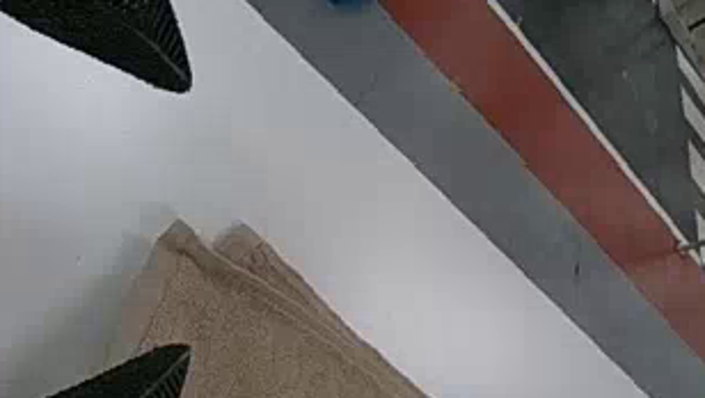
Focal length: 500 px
What distance separates pixel (605,289) from the camera?
[1] 113 centimetres
[2] 56 centimetres
[3] 227 centimetres
[4] 28 centimetres
Answer: 3
What distance separates pixel (619,186) from the camera?
[1] 91 centimetres
[2] 508 centimetres
[3] 287 centimetres
[4] 162 centimetres
Answer: 3
What distance separates pixel (406,303) from the camera?
[1] 23 centimetres
[2] 37 centimetres
[3] 60 centimetres
[4] 14 centimetres
Answer: 2
What distance separates pixel (472,165) from the camera?
[1] 98 centimetres
[2] 198 centimetres
Answer: 2
